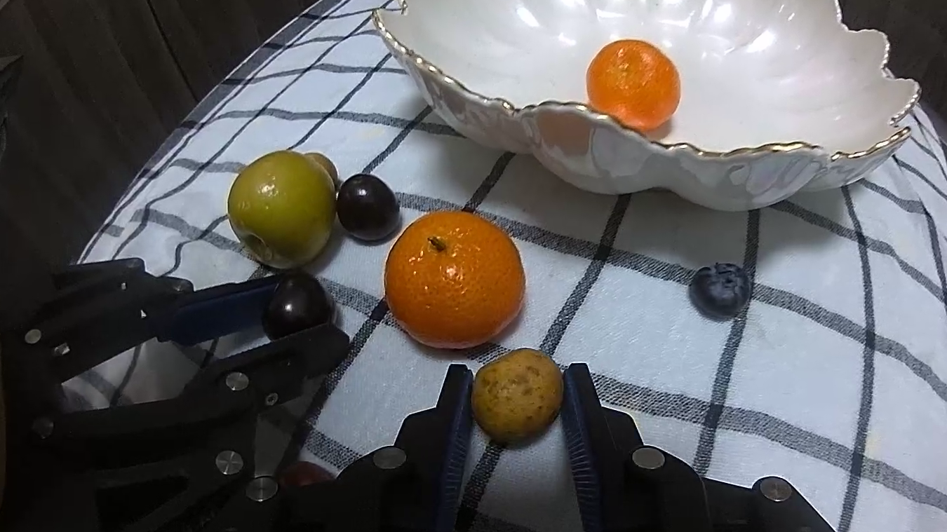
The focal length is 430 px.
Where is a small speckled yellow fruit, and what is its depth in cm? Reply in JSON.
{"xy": [518, 394], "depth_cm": 10.7}
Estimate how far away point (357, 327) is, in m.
0.152
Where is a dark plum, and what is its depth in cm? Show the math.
Position in the image: (369, 209)
Edge pixels: (341, 227), (393, 192)
Apparent size = sqrt((393 - 341)^2 + (227 - 192)^2) = 63 px
Physical size: about 2.6 cm
Distance from the camera = focal length * physical size / apparent size = 430 * 2.6 / 63 = 17.7 cm
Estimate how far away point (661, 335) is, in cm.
14.4
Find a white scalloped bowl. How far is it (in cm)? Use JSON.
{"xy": [722, 170], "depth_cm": 11.4}
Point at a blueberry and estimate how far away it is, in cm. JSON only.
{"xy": [720, 291], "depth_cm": 13.9}
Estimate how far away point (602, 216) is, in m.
0.178
